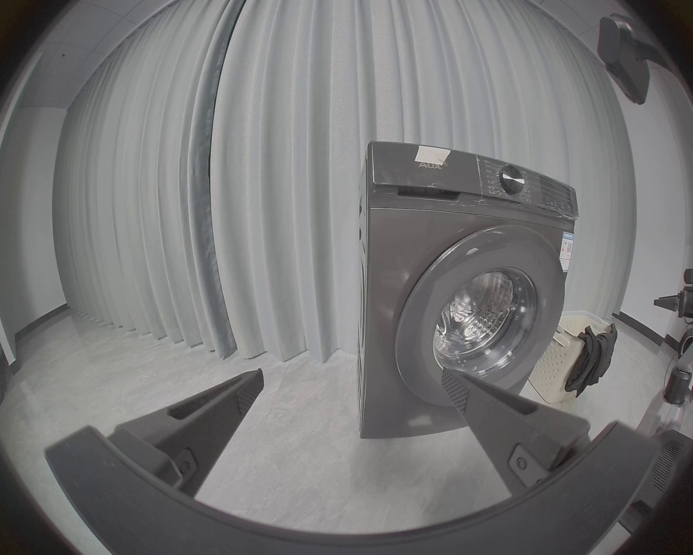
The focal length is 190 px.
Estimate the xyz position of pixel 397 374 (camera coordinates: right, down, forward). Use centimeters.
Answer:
(12.3, 23.5, 42.8)

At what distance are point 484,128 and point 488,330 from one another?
2.842ft

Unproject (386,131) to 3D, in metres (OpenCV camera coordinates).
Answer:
(0.171, -0.624, 0.686)

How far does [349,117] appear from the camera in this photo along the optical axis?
2.116ft

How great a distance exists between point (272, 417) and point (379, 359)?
21.32 inches

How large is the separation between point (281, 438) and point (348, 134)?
118.4 cm

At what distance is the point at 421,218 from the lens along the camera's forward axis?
0.328m

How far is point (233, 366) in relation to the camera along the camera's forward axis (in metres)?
0.863

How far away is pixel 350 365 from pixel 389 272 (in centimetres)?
71.9

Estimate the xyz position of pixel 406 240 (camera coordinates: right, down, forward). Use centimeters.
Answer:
(11.0, -6.8, 34.2)

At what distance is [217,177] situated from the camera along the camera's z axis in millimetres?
652

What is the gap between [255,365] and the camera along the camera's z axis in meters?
0.889

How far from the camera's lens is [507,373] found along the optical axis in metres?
0.395

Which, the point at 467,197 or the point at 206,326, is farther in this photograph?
the point at 206,326

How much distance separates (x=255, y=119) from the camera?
61.4cm

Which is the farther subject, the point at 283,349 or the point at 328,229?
the point at 283,349

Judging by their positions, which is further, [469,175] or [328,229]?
[328,229]

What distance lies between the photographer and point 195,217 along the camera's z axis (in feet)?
2.268

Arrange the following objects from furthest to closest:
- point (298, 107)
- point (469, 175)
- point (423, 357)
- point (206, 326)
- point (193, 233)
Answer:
point (206, 326)
point (193, 233)
point (298, 107)
point (423, 357)
point (469, 175)

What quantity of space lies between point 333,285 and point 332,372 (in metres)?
0.424

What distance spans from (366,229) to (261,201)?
21.75 inches

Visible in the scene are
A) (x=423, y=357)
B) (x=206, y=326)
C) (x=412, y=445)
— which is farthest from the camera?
(x=206, y=326)

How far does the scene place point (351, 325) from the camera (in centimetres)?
92.0
